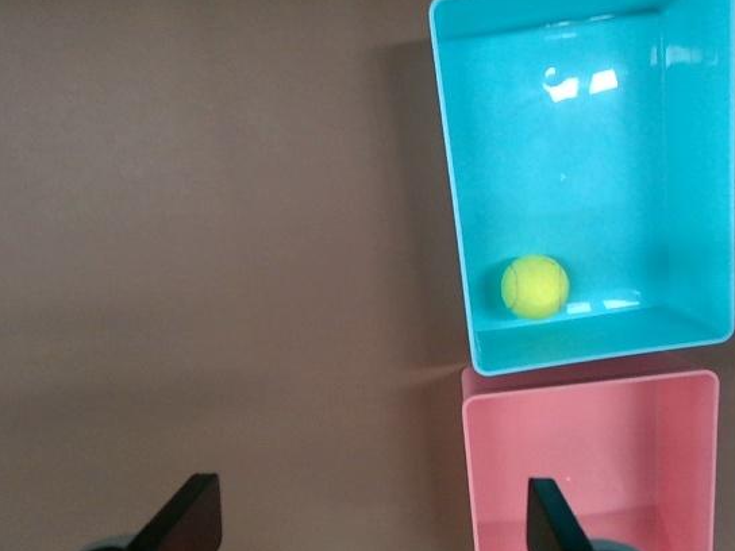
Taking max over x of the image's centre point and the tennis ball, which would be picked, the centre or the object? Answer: The object
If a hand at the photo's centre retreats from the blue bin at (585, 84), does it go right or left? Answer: Left
